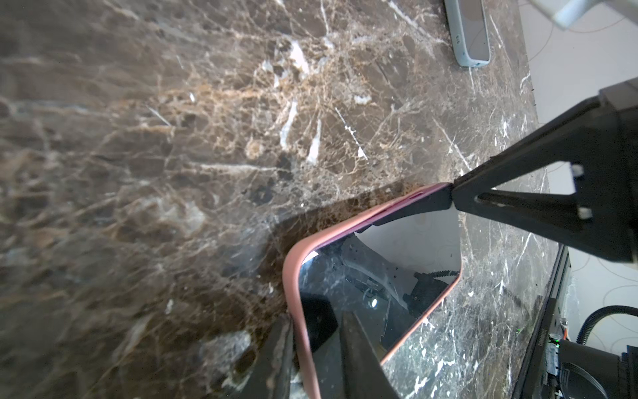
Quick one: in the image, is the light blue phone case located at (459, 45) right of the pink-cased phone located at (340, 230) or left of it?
right
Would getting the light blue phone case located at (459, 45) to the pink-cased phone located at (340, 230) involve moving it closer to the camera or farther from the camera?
closer
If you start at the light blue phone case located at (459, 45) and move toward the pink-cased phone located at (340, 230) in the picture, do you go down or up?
down
